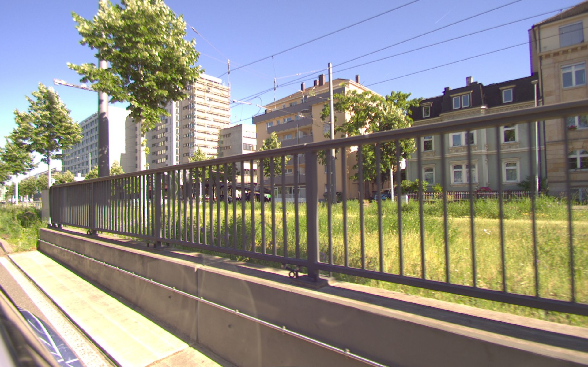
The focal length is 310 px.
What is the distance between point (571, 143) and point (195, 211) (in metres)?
32.5

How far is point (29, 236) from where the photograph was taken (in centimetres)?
846

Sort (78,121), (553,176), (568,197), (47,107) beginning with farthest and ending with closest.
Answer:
(568,197) > (78,121) > (47,107) > (553,176)

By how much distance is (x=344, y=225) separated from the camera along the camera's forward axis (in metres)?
6.37

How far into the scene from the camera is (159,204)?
3.79 metres

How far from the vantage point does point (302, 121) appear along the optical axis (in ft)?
150

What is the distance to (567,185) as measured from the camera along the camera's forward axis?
1065 inches

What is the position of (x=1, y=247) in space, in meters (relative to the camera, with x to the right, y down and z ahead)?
(-7.11, 1.56, 7.54)

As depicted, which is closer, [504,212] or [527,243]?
[527,243]

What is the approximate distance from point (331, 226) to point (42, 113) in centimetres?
1405

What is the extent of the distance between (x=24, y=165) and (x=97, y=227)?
19.5 meters

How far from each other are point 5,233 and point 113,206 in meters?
8.23

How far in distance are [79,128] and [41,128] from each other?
1.71m

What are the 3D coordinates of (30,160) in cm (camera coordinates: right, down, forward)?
(-1779, -150, 2102)

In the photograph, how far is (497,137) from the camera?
101 ft

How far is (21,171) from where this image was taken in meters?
20.7

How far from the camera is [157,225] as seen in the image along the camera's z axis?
7.25 m

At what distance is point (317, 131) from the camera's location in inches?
1735

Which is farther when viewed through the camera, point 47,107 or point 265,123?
point 265,123

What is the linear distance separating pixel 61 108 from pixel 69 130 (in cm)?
106

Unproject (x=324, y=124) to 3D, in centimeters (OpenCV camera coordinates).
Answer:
(495, -798, 4329)

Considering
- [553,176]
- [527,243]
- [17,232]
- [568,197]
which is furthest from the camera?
[568,197]

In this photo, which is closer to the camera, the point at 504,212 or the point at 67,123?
the point at 504,212
